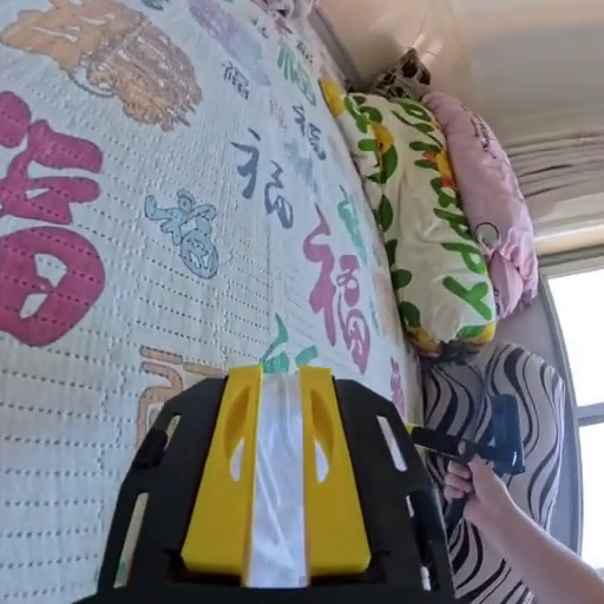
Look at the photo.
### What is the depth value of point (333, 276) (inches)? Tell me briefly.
Estimated at 19.4 inches.

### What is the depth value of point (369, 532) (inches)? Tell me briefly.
Estimated at 2.3 inches.

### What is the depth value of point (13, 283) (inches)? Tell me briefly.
Estimated at 4.8 inches.

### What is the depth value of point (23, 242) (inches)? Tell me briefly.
Estimated at 5.2 inches.

